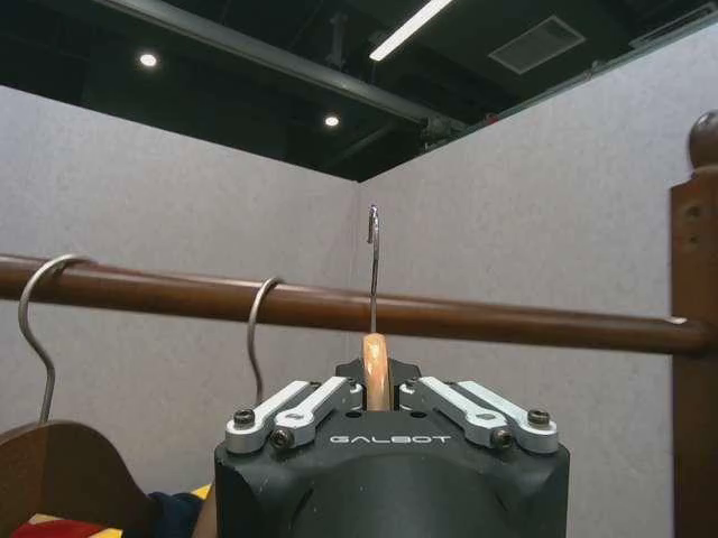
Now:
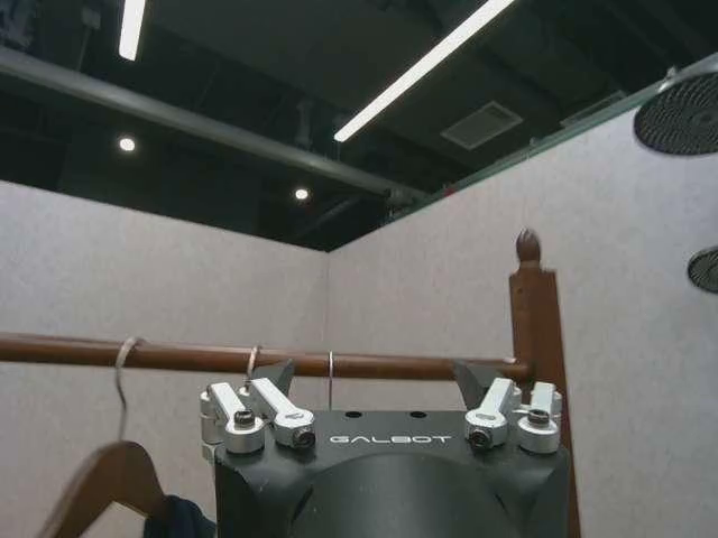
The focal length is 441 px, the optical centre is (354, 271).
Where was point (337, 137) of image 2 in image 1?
[372, 56]
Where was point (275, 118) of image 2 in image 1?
[306, 33]
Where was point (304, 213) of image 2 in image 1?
[334, 142]
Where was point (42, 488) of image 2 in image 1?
[67, 408]
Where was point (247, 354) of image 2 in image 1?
[253, 289]
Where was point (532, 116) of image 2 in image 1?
[596, 35]
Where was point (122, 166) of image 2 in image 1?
[146, 85]
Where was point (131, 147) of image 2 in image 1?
[153, 62]
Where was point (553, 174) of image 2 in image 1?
[642, 89]
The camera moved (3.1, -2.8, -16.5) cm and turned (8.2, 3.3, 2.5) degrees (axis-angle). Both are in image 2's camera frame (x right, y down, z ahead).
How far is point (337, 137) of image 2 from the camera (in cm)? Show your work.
Match in image 1: (372, 56)
Lens distortion: small
Without the rotation = (372, 56) rotated by (-8.2, -3.3, -2.5) degrees = (339, 130)
Disparity in y = 130 - 137 = -7 px, too small to triangulate
Depth: about 406.8 cm
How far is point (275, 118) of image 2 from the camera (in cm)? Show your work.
Match in image 1: (306, 33)
Lens distortion: small
Without the rotation = (306, 33) rotated by (-8.2, -3.3, -2.5) degrees = (275, 110)
Disparity in y = 110 - 118 = -8 px, too small to triangulate
Depth: about 471.7 cm
